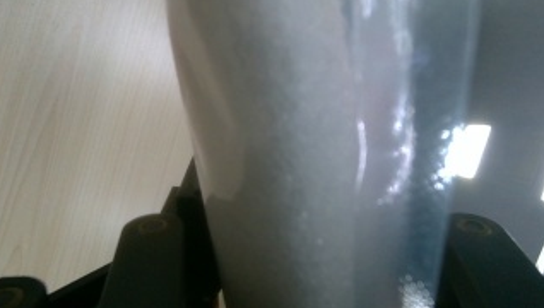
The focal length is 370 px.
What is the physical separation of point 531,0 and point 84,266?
12.538 ft

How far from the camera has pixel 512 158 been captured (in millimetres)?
2900

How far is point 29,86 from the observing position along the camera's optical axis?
0.199 metres

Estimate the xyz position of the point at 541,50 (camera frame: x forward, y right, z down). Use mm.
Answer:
(2881, 2056, -793)

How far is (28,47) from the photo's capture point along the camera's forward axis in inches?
7.42

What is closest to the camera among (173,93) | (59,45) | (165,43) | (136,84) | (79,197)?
(59,45)

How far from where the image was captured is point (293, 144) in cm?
6.5

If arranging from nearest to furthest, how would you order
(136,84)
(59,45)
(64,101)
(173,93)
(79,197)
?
(59,45)
(64,101)
(79,197)
(136,84)
(173,93)

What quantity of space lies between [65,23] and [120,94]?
0.292 feet

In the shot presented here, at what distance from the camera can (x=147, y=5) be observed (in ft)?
0.953

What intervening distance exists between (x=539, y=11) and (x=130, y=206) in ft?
11.980

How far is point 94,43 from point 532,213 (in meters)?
3.110

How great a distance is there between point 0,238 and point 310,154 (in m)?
0.231

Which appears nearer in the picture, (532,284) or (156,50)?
(532,284)

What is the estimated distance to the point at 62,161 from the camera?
0.815 feet

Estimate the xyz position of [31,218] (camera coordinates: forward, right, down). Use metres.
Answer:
(0.236, -0.157, 0.042)

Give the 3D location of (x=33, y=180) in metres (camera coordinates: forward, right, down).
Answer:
(0.225, -0.149, 0.017)

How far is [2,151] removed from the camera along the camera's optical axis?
19.5cm

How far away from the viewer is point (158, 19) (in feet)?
1.030

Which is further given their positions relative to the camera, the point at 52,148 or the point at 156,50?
the point at 156,50

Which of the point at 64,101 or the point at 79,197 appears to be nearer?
the point at 64,101

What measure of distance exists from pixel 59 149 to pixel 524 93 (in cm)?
348.4

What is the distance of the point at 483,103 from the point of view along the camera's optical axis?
10.845 ft
